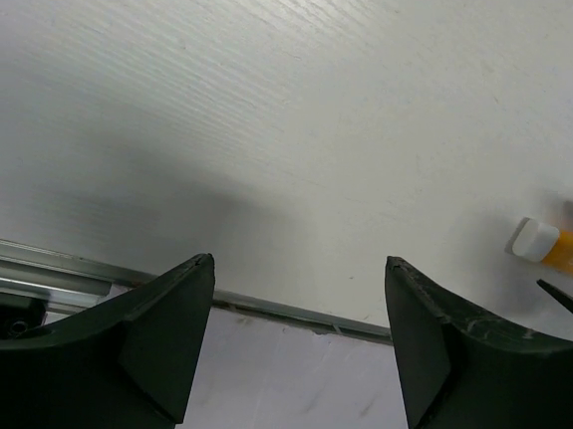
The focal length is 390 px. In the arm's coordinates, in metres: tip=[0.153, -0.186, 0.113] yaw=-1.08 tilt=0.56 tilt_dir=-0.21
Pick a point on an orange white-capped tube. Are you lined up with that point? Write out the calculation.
Orange white-capped tube: at (565, 251)
Going straight down, the gripper lands at: (240, 177)
Offset right in the picture ≈ 0.273 m
Offset up in the picture ≈ -0.096 m
Picture right, in the arm's axes = (cos(yaw), sin(yaw)) = (cos(-1.08), sin(-1.08)) = (0.471, -0.882)
Picture up, in the arm's axes = (-sin(yaw), cos(yaw)) = (0.882, 0.471)
Move = offset right × picture right + offset up × picture up = 0.273 × (0.471, -0.882) + (-0.096) × (0.882, 0.471) = (0.044, -0.286) m
New position = tip + move = (0.153, -0.186) + (0.044, -0.286) = (0.197, -0.472) m
Length of the move = √(0.044² + (-0.286)²) = 0.289 m
Lined up (within 0.02 m)? 0.289 ≥ 0.02, so no
